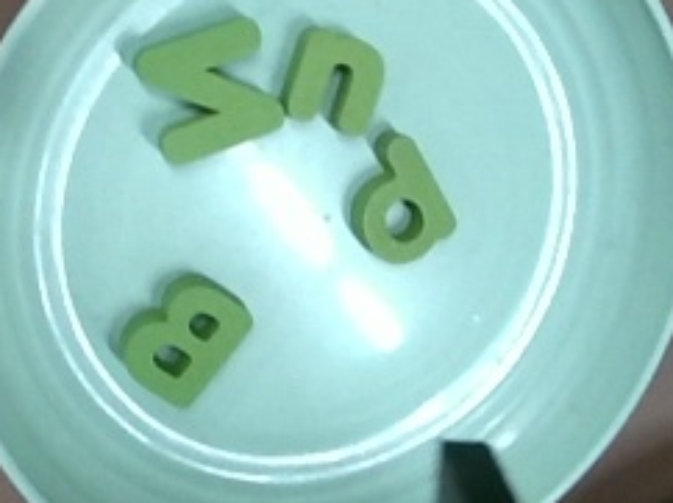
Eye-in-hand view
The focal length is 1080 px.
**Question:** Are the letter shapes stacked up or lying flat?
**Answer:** They are lying flat, spread out rather than stacked.

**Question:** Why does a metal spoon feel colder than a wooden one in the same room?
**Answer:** Metal conducts heat away from your hand faster than wood does, so it feels colder even at the same temperature.

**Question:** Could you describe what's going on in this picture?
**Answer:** A pale mint-green round dish holds four chunky green letter shapes, seen from above. Three of them are grouped near the top and one sits apart at the lower left. Bright light reflects off the shiny dish, and a dark object pokes in at the bottom edge.

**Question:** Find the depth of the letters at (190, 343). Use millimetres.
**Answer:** 272 mm

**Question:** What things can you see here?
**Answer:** Four green letter shapes, a pale green dish, and part of a dark object at the bottom edge.

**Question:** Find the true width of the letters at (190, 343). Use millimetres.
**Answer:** 32 mm

